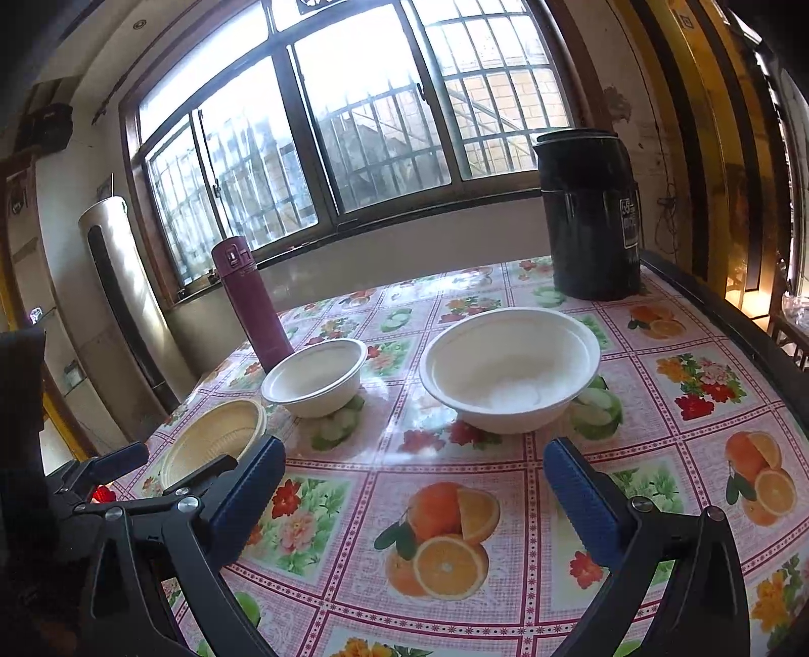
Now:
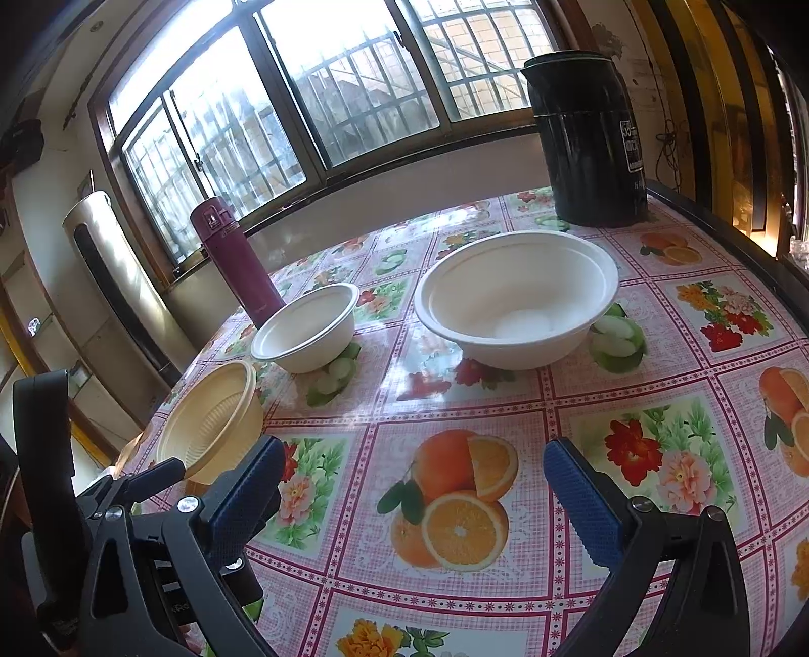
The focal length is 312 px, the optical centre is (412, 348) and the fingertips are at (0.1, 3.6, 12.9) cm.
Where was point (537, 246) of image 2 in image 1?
[532, 323]
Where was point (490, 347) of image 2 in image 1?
[482, 415]
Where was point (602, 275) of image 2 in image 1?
[587, 355]
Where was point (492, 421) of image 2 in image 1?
[480, 477]
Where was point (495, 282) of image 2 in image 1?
[491, 353]
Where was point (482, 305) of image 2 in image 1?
[478, 374]
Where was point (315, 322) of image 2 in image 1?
[323, 372]
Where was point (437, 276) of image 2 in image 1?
[440, 345]
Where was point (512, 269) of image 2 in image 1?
[509, 342]
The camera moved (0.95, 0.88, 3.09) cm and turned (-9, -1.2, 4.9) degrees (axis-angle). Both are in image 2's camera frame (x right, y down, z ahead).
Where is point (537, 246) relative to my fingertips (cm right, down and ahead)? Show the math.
In image 1: (532, 323)
Lens distortion: too large to triangulate
Estimated depth ≈ 24.7 cm
Right of the camera ≈ 11.0 cm
Down from the camera ≈ -9.0 cm
Offset = (right, down, depth) - fingertips = (11.0, -9.0, 24.7) - (0.1, 3.6, 12.9) = (10.9, -12.6, 11.8) cm
Between the fingers? no
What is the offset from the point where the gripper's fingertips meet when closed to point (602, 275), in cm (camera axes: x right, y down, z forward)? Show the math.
In image 1: (587, 355)
Lens distortion: too large to triangulate
Estimated depth ≈ 18.6 cm
Right of the camera ≈ 13.4 cm
Down from the camera ≈ -5.1 cm
Offset = (right, down, depth) - fingertips = (13.4, -5.1, 18.6) - (0.1, 3.6, 12.9) = (13.3, -8.7, 5.7) cm
Between the fingers? no
